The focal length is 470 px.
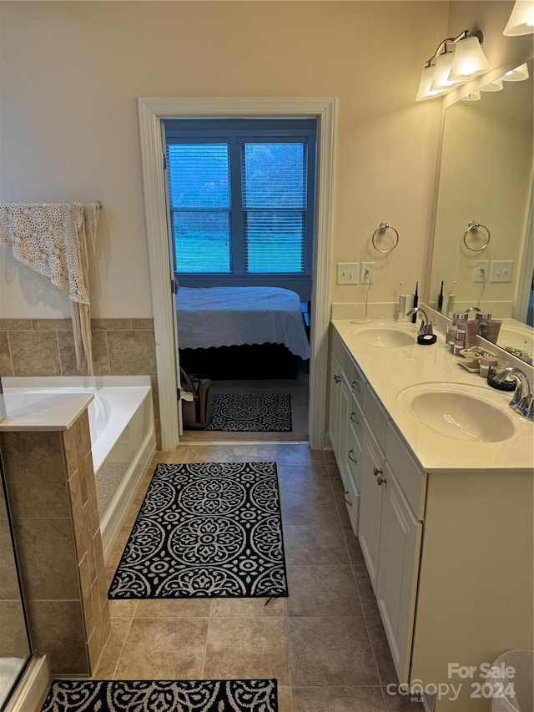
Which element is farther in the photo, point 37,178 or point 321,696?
point 37,178

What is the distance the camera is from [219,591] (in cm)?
203

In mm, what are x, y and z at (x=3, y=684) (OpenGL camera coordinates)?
(-821, -1025, -1479)

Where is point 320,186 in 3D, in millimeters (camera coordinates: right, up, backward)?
(313, 985, -2758)

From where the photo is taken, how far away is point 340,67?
8.52 feet

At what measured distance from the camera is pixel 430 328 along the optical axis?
2.50 m

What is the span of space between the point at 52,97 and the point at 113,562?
8.12 feet

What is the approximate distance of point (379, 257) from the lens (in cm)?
289

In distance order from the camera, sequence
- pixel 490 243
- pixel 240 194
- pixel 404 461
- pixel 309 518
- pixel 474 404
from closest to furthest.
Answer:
1. pixel 404 461
2. pixel 474 404
3. pixel 490 243
4. pixel 309 518
5. pixel 240 194

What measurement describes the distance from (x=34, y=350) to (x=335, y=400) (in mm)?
1924

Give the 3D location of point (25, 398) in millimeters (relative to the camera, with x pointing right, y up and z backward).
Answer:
(-793, -140, -1557)

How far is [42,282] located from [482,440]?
2582mm

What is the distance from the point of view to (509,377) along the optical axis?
1.79 m

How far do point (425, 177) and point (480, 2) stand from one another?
2.72 ft

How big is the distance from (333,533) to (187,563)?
2.38 ft

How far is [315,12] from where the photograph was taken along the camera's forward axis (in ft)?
8.27

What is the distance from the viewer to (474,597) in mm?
1347

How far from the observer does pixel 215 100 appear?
2623 mm

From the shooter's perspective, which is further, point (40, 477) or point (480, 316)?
point (480, 316)

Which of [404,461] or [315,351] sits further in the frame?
[315,351]

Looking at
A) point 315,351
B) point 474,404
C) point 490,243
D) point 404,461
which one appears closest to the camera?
point 404,461

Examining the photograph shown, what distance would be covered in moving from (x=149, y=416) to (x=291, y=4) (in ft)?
8.19

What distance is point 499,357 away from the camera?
203cm
